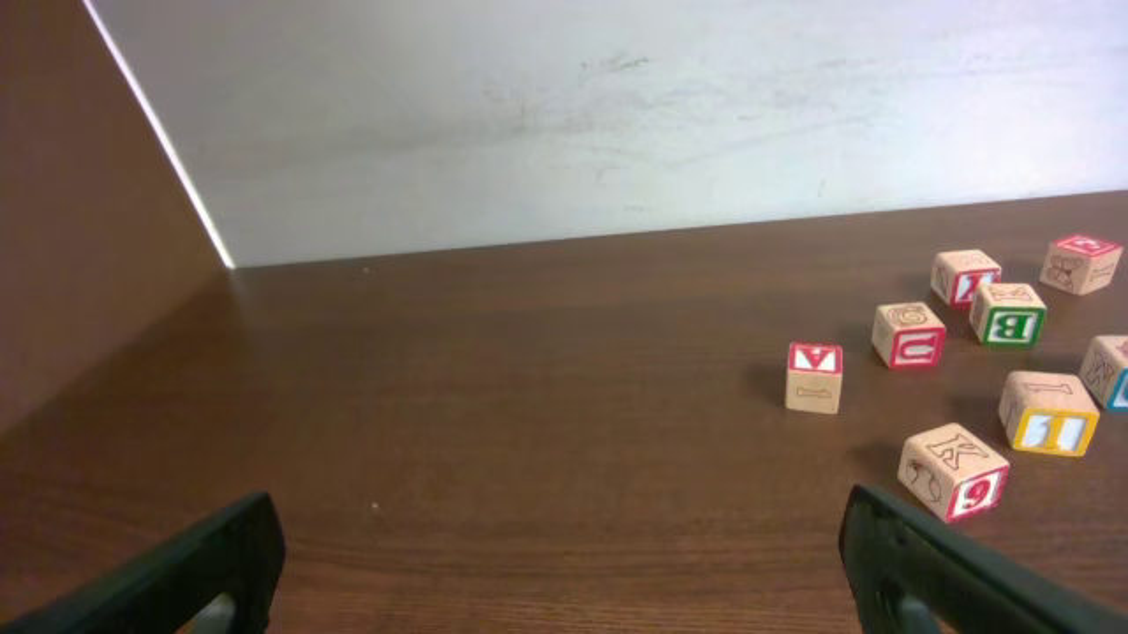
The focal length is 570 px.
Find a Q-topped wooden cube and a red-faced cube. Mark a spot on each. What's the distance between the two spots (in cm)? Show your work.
Q-topped wooden cube: pixel (1047, 411), depth: about 28.4 cm
Red-faced cube: pixel (910, 333), depth: about 35.6 cm
Gap in the image plane: about 4.6 cm
Depth gap = 35.6 - 28.4 = 7.2 cm
Straight-line distance = sqrt(gap in the image plane^2 + depth gap^2) = sqrt(4.6^2 + 7.2^2) = 8.5 cm
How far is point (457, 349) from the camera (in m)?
0.47
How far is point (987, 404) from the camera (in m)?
0.33
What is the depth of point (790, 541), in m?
0.28
